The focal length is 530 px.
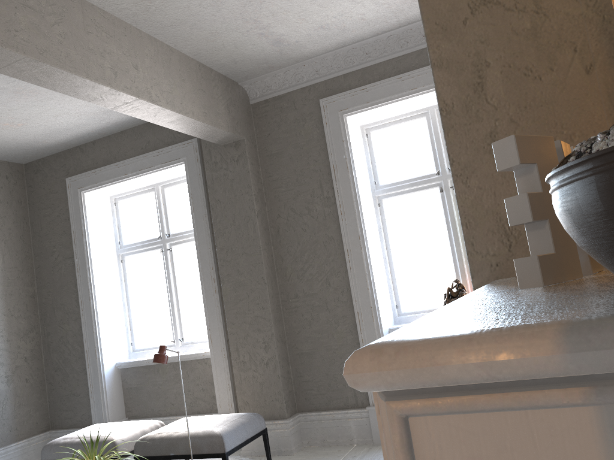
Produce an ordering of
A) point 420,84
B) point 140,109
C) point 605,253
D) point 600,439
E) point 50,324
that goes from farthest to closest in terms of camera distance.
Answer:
point 50,324
point 420,84
point 140,109
point 605,253
point 600,439

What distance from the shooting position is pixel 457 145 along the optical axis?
0.89 metres

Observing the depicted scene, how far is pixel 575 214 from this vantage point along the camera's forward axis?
32 centimetres

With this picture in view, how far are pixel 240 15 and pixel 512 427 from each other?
154 inches

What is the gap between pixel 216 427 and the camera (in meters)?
3.85

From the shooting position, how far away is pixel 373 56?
4.53 m

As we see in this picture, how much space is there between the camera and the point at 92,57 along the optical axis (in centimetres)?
322

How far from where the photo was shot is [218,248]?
190 inches

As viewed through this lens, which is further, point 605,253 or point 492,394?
point 605,253

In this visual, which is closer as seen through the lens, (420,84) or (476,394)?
(476,394)

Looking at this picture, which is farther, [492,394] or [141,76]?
[141,76]

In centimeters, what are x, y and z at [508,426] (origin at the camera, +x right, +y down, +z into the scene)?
(8, 9, 23)

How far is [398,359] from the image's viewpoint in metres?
0.23

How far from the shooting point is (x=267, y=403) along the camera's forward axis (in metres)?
4.58

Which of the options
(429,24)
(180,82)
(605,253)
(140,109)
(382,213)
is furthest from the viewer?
(382,213)

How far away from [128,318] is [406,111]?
3.79m

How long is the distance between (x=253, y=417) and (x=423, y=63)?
3.15 metres

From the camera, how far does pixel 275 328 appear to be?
462 cm

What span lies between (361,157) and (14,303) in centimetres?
406

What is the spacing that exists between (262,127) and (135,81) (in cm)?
154

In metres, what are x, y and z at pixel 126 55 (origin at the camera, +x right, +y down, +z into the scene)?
(-1.34, -1.16, 3.51)

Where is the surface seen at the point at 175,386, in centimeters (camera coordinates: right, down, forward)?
(-159, 161, 546)

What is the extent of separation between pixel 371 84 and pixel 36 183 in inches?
160
